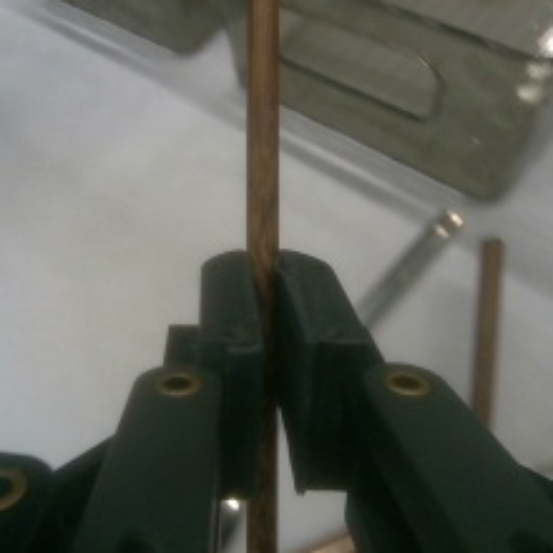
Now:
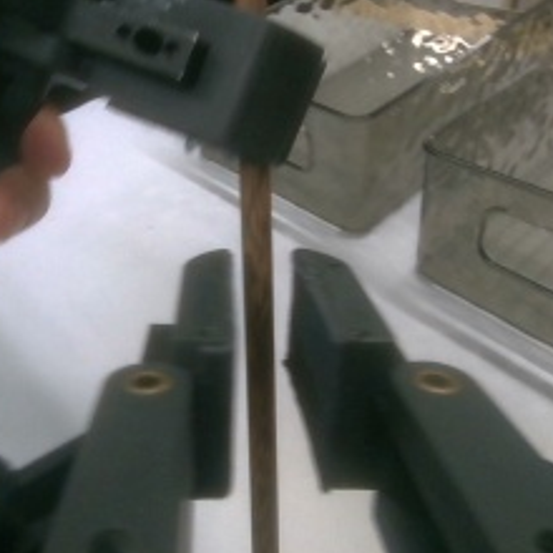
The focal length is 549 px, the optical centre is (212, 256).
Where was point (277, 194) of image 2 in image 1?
[113, 23]
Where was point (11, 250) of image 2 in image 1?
out of view
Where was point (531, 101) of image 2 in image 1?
out of view
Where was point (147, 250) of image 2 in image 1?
out of view
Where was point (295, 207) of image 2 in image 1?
[130, 34]
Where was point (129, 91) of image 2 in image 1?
moved
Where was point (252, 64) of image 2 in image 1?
moved
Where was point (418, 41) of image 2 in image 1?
out of view
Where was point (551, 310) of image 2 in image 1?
[336, 99]
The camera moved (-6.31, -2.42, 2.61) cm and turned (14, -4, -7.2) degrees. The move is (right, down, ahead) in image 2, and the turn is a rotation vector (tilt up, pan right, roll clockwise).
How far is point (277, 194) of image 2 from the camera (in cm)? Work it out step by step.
Match in image 1: (113, 23)
Lens distortion: small
Without the rotation = (113, 23) rotated by (-14, 4, 7.2) degrees = (177, 163)
Disparity in x = 177 − 277 = -100 px
Pixels from centre = 177 − 212 = -35 px
Depth = (focal length × move right − pixels from centre × move ahead) / disparity = (549 × (-6.31) − (-35) × 2.61) / (-100) = (-3464.19 − (-91.35)) / (-100) = -3372.84 / (-100) = 33.7 cm
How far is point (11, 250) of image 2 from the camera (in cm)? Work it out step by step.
Match in image 1: out of view, so can't triangulate
Depth by eye ≈ 35.4 cm
